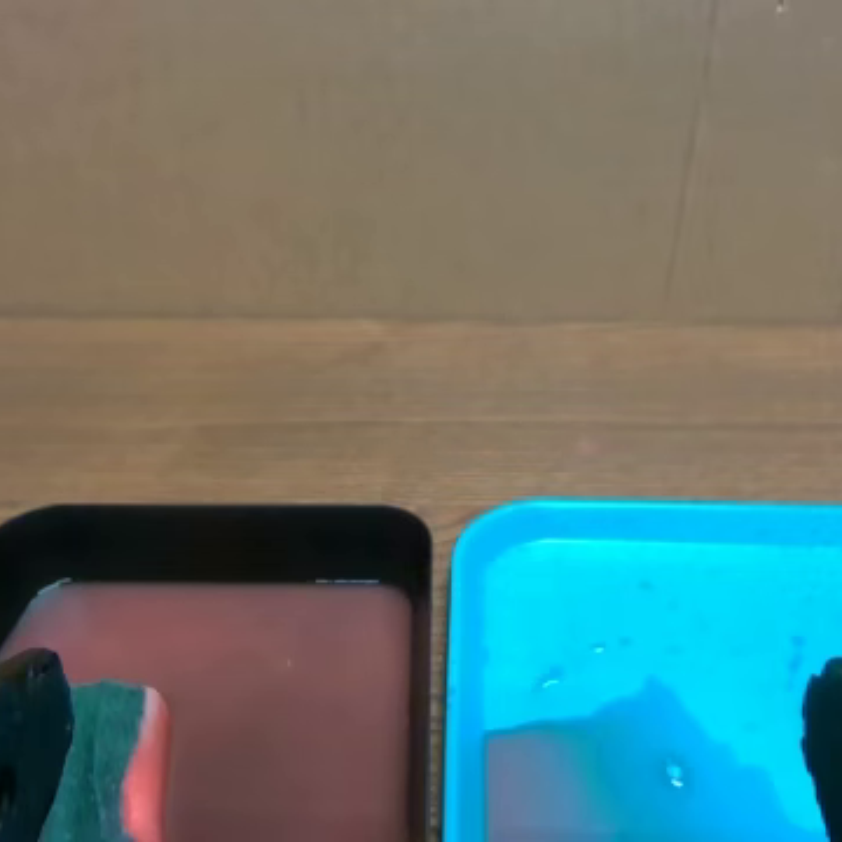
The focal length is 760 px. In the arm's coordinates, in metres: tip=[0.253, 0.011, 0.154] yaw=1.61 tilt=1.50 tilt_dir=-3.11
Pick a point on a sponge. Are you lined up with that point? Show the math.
Sponge: at (106, 803)
Going straight down, the gripper lands: below the image
Offset right in the image ~ -0.098 m
Offset up in the image ~ 0.072 m
Image right, in the arm's axes = (cos(yaw), sin(yaw)) = (cos(1.61), sin(1.61)) = (-0.039, 0.999)
Image up, in the arm's axes = (-sin(yaw), cos(yaw)) = (-0.999, -0.039)
Move = offset right * image right + offset up * image up = -0.098 * (-0.039, 0.999) + 0.072 * (-0.999, -0.039) = (-0.068, -0.101) m
New position = tip + move = (0.253, 0.011) + (-0.068, -0.101) = (0.185, -0.090) m
Length of the move = sqrt((-0.068)**2 + (-0.101)**2) = 0.122 m
Lined up (within 0.02 m)? 0.122 >= 0.02, so no
